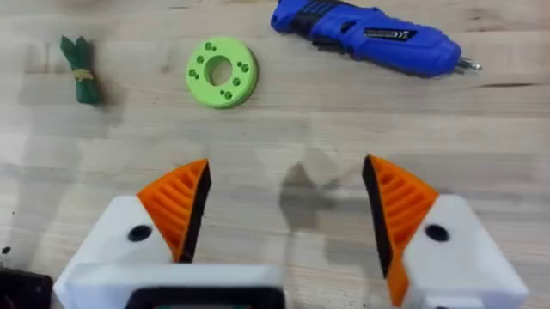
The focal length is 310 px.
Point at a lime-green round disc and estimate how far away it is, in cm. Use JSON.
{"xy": [224, 95], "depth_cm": 38.5}
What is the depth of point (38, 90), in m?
0.472
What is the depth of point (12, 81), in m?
0.484
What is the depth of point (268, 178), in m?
0.381
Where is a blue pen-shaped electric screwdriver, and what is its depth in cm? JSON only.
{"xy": [350, 29], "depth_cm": 33.0}
